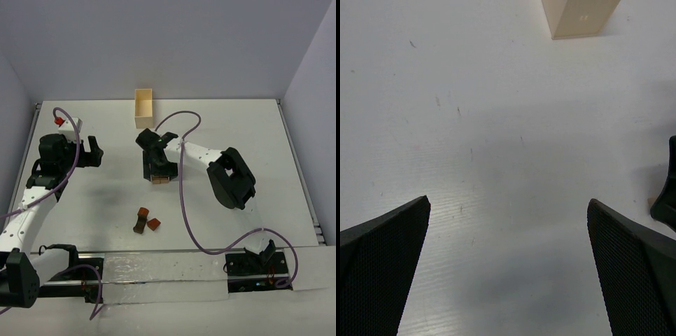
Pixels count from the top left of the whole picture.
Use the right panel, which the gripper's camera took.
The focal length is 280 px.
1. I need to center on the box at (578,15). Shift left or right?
right
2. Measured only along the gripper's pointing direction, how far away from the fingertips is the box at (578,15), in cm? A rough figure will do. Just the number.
30
